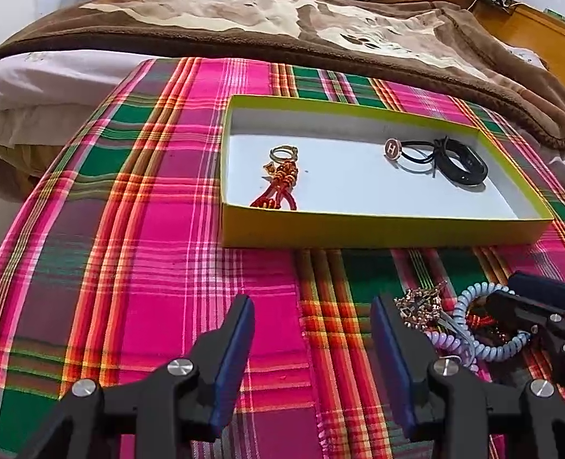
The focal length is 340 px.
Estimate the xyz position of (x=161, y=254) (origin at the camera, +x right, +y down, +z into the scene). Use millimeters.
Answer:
(-73, 15, 191)

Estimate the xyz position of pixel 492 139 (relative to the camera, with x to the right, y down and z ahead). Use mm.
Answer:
(288, -123, 385)

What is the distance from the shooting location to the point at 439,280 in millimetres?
207

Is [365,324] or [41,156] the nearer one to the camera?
[365,324]

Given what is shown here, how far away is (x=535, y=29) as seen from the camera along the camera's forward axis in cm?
113.3

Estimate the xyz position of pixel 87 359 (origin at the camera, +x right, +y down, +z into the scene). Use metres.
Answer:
(-0.098, 0.065, 0.138)

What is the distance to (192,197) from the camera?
0.227 meters

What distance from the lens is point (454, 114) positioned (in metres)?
0.416

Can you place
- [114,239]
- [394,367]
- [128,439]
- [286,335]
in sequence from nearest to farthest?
[394,367], [128,439], [286,335], [114,239]

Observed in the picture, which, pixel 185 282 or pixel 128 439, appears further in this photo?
pixel 185 282

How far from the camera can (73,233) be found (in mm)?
188

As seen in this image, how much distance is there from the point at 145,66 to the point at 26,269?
32.7 centimetres

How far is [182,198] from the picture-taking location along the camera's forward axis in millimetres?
225

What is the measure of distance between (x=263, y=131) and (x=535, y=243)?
28.0 cm

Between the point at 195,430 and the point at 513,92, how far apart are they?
852 millimetres

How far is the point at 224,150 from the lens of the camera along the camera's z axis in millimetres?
227

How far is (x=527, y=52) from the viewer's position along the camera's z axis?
3.707 feet

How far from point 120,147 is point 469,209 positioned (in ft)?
1.008

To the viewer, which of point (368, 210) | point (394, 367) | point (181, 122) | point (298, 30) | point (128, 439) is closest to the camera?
point (394, 367)

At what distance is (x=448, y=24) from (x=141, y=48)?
4.940ft

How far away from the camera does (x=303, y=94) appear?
375 millimetres
